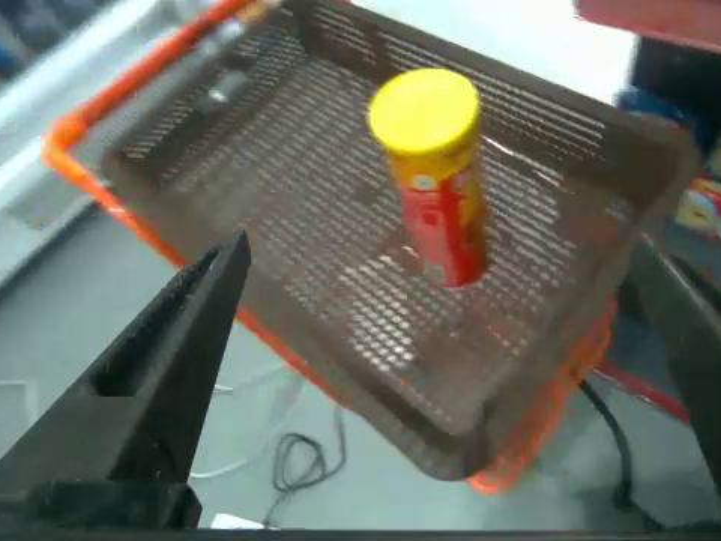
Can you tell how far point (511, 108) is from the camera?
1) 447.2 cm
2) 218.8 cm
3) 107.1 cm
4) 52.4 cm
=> 4
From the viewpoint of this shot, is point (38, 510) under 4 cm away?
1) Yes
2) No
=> 2
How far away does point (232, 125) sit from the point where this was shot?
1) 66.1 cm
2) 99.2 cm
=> 1
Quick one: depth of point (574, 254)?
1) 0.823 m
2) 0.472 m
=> 2
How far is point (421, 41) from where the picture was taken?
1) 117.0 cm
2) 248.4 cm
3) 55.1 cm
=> 3
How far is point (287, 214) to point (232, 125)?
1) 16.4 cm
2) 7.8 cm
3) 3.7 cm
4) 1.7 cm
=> 1
